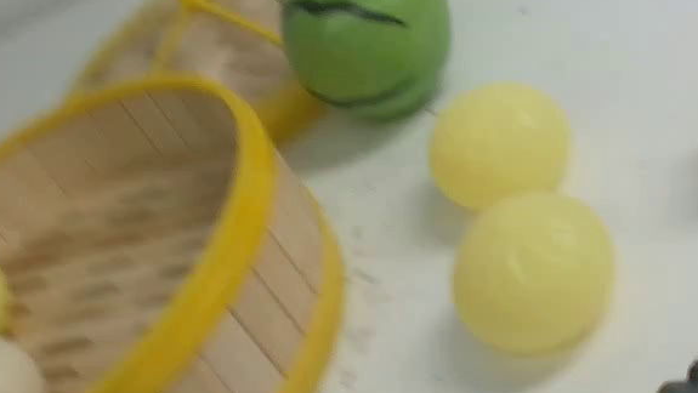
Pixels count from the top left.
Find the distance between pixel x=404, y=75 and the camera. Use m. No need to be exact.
approximately 0.48 m
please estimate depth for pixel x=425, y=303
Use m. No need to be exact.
approximately 0.41 m
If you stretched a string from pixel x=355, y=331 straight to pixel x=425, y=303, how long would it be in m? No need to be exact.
approximately 0.03 m
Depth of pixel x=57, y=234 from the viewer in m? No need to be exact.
approximately 0.52 m
